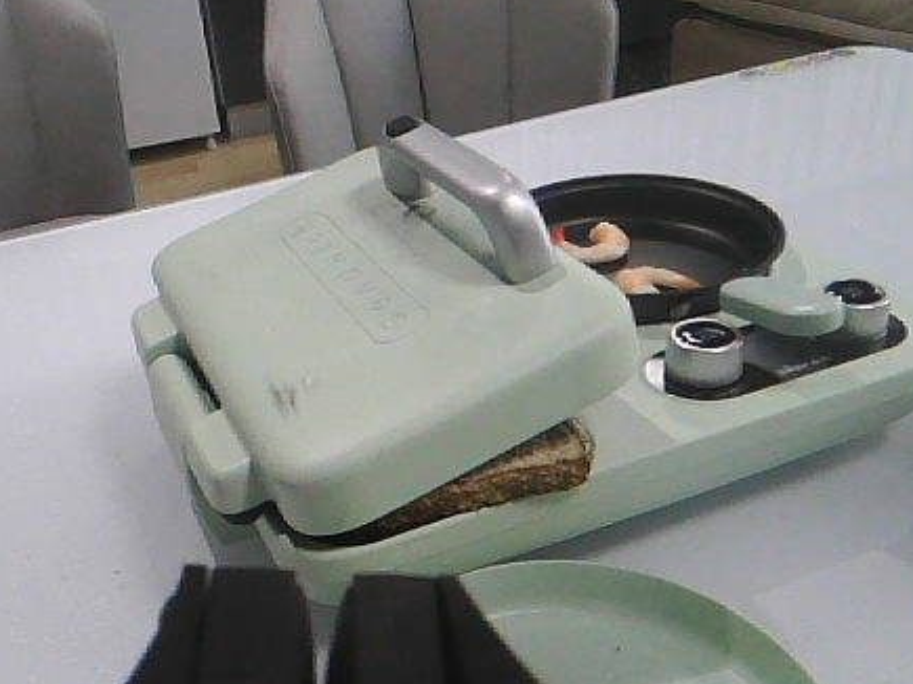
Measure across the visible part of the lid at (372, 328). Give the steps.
Physical size ≈ 18.7 cm
Edges: (171, 437), (546, 235)
Size in the image = √((546 − 171)² + (437 − 235)²) = 426 px
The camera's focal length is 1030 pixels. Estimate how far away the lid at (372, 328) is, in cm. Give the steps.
Depth = focal length × physical size / size in the image = 1030 × 18.7 / 426 = 45.2 cm
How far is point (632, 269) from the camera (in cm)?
57.3
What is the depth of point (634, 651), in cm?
41.5
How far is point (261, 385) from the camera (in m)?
0.439
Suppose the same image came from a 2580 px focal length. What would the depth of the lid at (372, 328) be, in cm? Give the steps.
Depth = focal length × physical size / size in the image = 2580 × 18.7 / 426 = 113.3 cm
